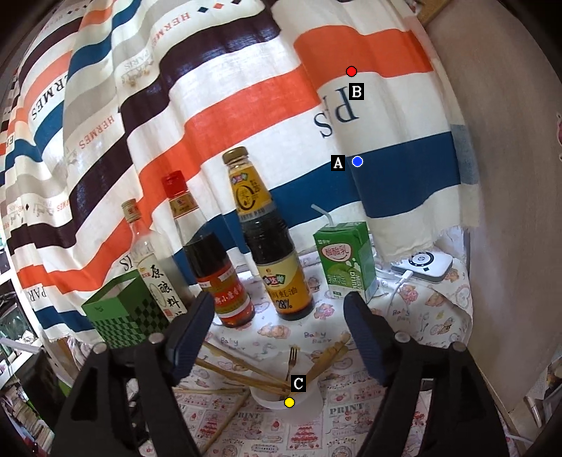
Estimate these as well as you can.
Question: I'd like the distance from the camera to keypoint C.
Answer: I'd estimate 20.9 centimetres.

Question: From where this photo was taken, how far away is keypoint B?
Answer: Somewhere near 14.6 centimetres.

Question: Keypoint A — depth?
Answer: The camera is 18.5 centimetres from keypoint A.

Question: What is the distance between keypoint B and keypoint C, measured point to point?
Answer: Approximately 36.7 centimetres.

